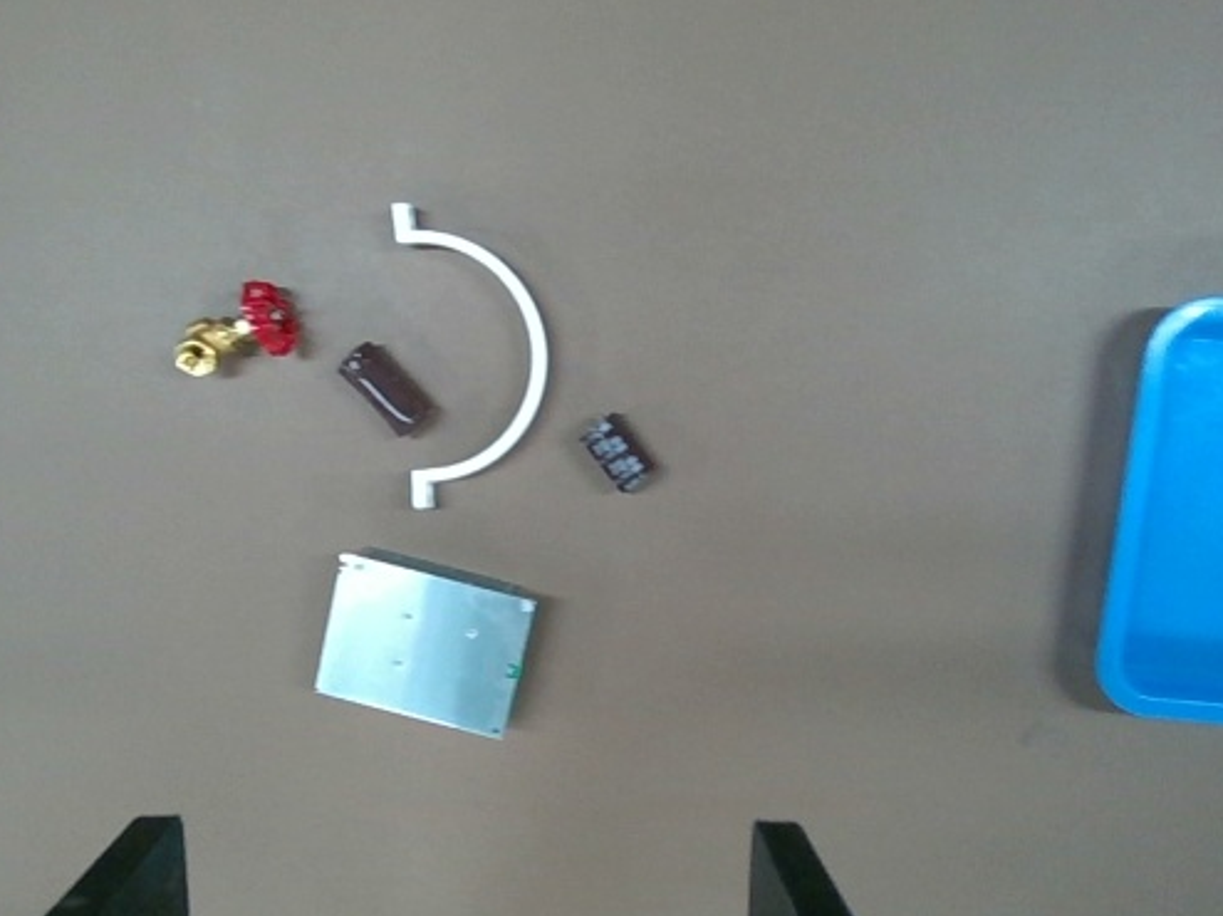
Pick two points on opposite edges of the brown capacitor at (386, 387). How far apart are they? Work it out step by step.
Actual size ≈ 6.4 cm
Edge pixels: (354, 352), (421, 425)
Size in pixels = √((421 − 354)² + (425 − 352)²) = 99 px
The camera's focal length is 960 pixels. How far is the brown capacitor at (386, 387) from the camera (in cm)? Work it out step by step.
Depth = focal length × actual size ÷ size in pixels = 960 × 6.4 ÷ 99 = 62.1 cm
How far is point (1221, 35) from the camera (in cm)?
57.9
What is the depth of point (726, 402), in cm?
63.3
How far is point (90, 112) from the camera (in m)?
0.641
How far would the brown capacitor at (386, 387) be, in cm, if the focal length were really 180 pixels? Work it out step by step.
Depth = focal length × actual size ÷ size in pixels = 180 × 6.4 ÷ 99 = 11.6 cm
